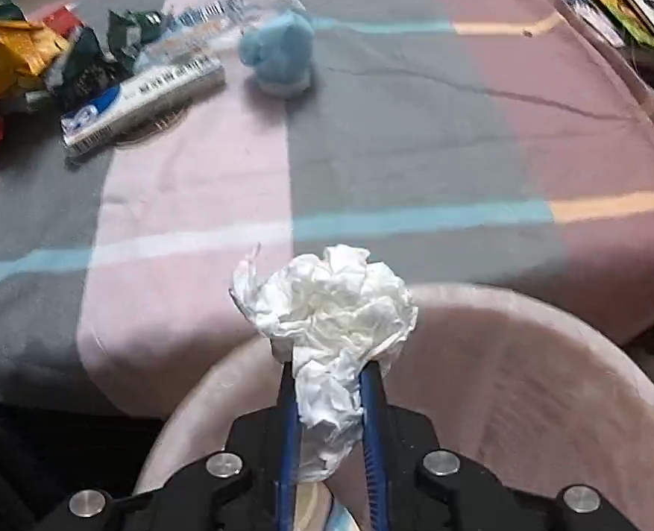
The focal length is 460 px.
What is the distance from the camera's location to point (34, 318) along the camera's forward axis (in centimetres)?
24.2

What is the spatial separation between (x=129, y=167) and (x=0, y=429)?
0.205 m

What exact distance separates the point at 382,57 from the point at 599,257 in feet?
0.720

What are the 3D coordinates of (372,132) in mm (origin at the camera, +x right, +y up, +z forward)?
(30, 87, 292)

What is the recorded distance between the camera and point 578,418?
0.727 ft

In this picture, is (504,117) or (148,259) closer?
(148,259)

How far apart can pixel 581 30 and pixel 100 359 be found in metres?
0.452

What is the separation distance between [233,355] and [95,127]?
0.680 ft

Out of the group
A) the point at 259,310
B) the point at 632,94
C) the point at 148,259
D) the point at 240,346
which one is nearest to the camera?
the point at 259,310

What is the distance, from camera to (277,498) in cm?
7.1

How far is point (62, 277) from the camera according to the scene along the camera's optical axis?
0.256 metres

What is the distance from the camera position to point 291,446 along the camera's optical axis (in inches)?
3.35

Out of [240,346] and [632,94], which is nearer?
[240,346]

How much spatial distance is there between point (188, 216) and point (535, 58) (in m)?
0.297

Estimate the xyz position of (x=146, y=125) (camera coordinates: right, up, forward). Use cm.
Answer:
(-13.7, 10.5, 31.7)

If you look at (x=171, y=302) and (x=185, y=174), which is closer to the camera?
(x=171, y=302)

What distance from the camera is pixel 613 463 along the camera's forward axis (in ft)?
0.677

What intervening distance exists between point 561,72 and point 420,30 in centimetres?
12.5

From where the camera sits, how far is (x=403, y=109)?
301mm

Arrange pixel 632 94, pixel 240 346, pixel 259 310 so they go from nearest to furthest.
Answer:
pixel 259 310
pixel 240 346
pixel 632 94

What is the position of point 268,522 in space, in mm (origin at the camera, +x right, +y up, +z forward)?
(-10, -42, 66)

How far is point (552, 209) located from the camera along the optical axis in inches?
9.89

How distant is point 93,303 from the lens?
24.5 centimetres
